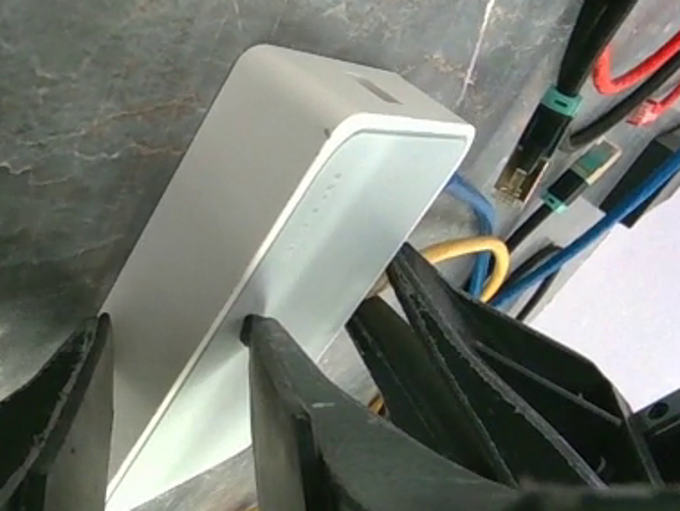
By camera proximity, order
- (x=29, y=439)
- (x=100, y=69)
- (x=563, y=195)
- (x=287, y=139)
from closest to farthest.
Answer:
1. (x=29, y=439)
2. (x=100, y=69)
3. (x=287, y=139)
4. (x=563, y=195)

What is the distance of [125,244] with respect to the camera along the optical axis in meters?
0.139

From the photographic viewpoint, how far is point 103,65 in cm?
10.3

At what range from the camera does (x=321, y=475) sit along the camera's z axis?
0.078m

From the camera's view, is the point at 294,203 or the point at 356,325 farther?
the point at 356,325

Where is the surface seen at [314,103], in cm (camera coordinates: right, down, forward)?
(-0.4, -2.4, 12.3)

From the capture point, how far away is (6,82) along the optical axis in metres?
0.091

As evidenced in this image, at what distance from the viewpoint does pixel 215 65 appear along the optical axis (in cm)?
12.4

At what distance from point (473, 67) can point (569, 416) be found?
0.316 ft

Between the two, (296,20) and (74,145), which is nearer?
(74,145)

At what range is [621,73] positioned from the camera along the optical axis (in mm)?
369

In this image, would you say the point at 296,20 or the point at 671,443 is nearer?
the point at 296,20

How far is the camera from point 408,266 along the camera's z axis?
22.1 cm

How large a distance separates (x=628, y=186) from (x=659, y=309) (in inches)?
11.61

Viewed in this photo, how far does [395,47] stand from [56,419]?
0.377 ft

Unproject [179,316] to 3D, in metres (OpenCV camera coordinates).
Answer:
(-0.029, 0.011, 0.137)

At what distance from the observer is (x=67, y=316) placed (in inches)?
5.49

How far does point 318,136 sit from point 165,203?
1.26 inches

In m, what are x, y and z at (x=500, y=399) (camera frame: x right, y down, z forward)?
(0.037, 0.034, 0.198)

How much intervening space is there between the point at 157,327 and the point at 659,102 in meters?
0.422

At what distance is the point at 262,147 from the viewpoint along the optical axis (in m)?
0.126

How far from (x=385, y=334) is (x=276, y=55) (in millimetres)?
105

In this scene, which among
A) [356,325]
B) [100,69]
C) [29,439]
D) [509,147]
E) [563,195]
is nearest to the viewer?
[29,439]
